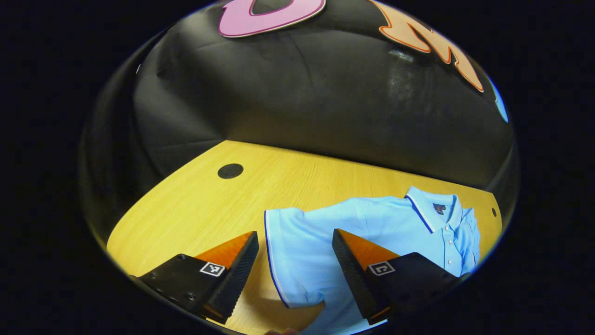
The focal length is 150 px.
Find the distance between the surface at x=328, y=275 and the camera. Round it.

0.11 m.

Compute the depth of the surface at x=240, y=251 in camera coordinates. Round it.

0.10 m.

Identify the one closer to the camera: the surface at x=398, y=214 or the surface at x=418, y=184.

The surface at x=398, y=214.

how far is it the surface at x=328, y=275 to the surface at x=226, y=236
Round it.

0.13 m.

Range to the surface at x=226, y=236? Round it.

0.15 m.

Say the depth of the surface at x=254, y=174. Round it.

0.26 m.

